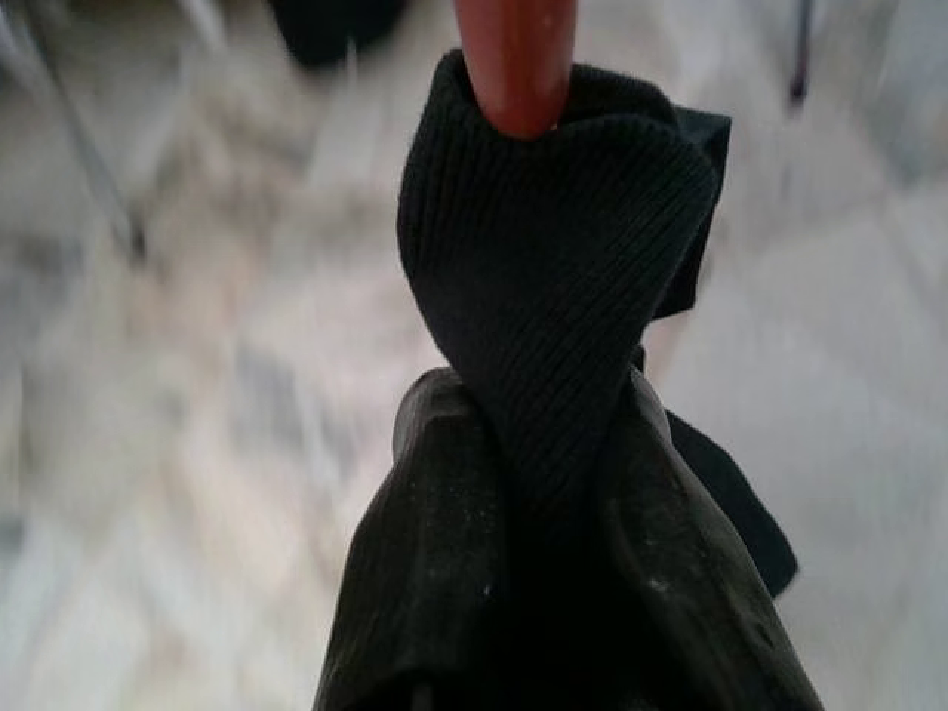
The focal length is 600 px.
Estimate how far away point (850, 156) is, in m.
0.85
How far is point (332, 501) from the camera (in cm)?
76.9
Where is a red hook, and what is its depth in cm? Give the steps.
Position in the image: (522, 89)
Edge pixels: (468, 69), (569, 69)
Size in pixels = 569 - 468 = 101 px
Physical size ≈ 1.0 cm
Distance = focal length * physical size / size in pixels = 600 * 1.0 / 101 = 5.9 cm
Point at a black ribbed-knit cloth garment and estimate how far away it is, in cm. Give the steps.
Position in the image: (544, 248)
Edge pixels: (399, 232), (641, 334)
Size in pixels = sqrt((641 - 399)^2 + (334 - 232)^2) = 263 px
Physical size ≈ 3.0 cm
Distance = focal length * physical size / size in pixels = 600 * 3.0 / 263 = 6.8 cm
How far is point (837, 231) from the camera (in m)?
0.82
